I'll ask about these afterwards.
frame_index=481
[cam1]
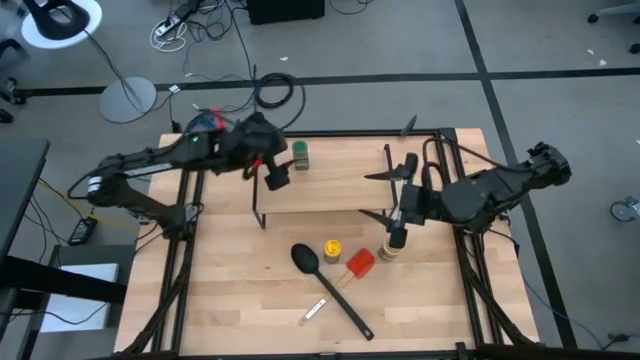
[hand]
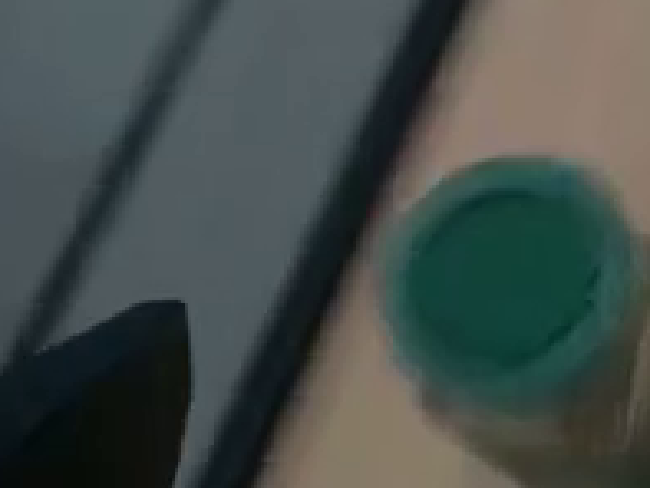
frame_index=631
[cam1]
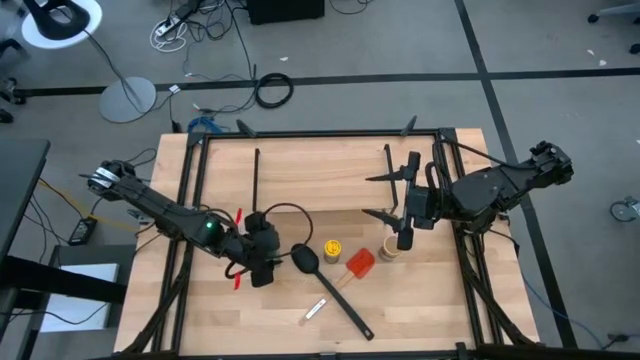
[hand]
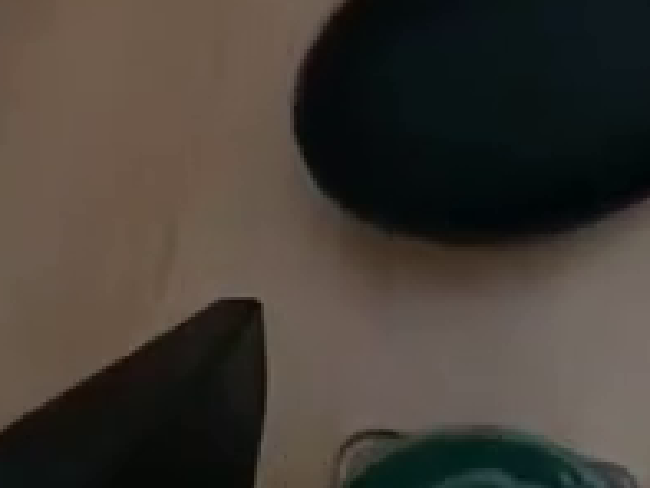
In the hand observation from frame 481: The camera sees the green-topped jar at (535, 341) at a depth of 16.4 centimeters.
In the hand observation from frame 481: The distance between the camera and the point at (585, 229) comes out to 16.8 centimeters.
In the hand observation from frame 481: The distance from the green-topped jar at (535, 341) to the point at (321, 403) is 31.9 centimeters.
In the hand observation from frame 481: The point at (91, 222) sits 172.9 centimeters from the camera.
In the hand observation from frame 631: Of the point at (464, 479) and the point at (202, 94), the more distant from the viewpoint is the point at (202, 94).
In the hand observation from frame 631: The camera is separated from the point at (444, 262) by 23.2 centimeters.
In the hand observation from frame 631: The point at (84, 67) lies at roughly 24.9 centimeters from the camera.
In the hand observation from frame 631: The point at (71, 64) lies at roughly 25.0 centimeters from the camera.
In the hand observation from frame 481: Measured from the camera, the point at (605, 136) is 29.7 centimeters away.
